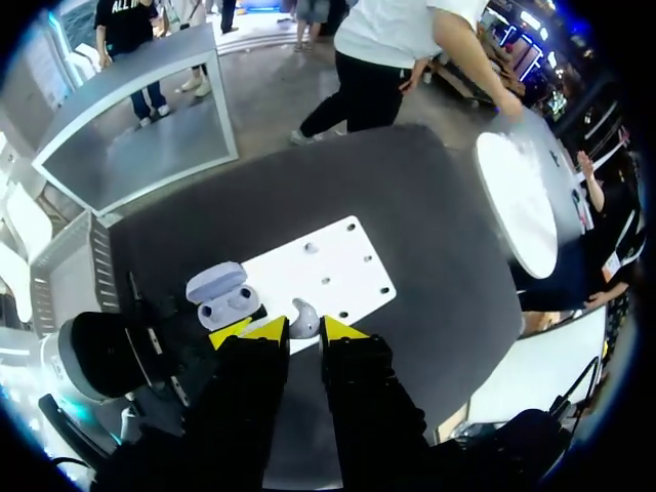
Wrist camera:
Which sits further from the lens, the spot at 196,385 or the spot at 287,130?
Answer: the spot at 287,130
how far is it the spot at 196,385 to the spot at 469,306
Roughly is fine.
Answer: 52 centimetres
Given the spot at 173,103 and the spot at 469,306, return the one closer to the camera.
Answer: the spot at 469,306
